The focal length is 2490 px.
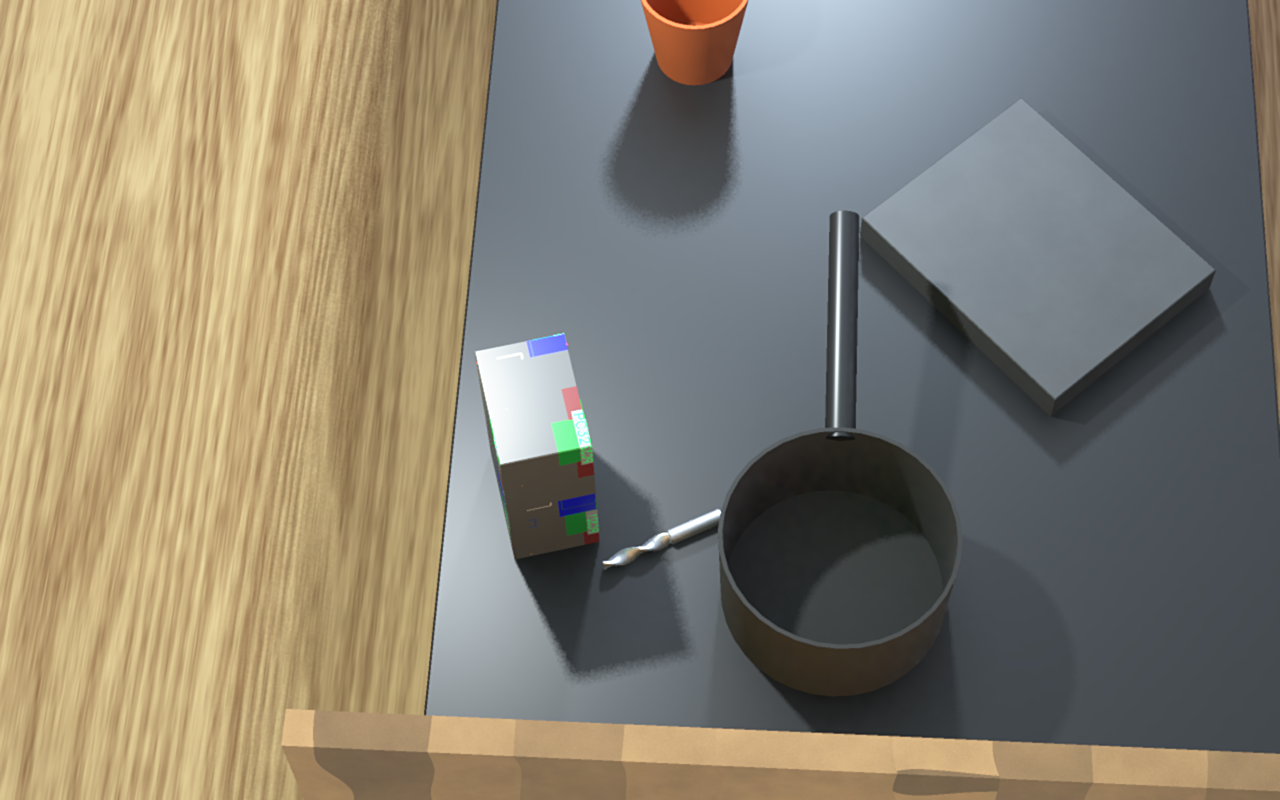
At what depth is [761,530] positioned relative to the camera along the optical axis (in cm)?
183.8

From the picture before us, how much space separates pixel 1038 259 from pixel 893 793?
0.717 meters

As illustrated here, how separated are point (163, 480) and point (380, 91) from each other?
1.820 ft

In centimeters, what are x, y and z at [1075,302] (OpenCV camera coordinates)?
(33.2, -7.4, 189.7)

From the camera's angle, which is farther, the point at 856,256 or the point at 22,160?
the point at 22,160

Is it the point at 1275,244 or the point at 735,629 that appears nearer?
the point at 735,629

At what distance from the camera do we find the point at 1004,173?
1953mm

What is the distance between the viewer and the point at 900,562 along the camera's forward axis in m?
1.823

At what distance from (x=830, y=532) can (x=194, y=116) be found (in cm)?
136.4

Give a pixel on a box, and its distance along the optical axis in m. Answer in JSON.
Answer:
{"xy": [1036, 255], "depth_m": 1.917}

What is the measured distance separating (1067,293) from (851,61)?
0.936 ft

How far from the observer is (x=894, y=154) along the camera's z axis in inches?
78.60

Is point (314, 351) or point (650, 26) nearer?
point (650, 26)

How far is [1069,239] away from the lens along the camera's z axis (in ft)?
6.310

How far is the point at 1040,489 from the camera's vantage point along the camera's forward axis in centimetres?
185.3

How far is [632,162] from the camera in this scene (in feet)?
6.554

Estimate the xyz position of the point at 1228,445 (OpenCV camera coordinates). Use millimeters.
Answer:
(441, 34, 1868)

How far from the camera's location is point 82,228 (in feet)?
9.427
